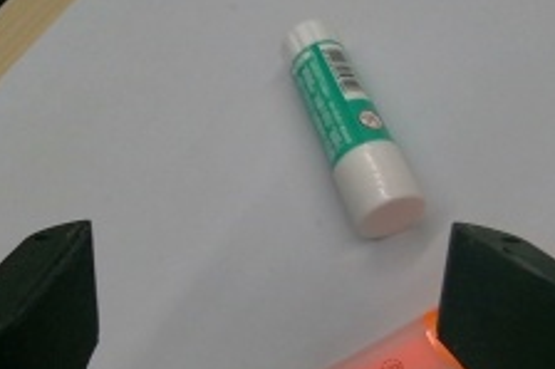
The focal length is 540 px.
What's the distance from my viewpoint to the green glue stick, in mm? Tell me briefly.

Estimated at 188 mm.

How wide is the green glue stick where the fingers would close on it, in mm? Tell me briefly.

Roughly 22 mm.

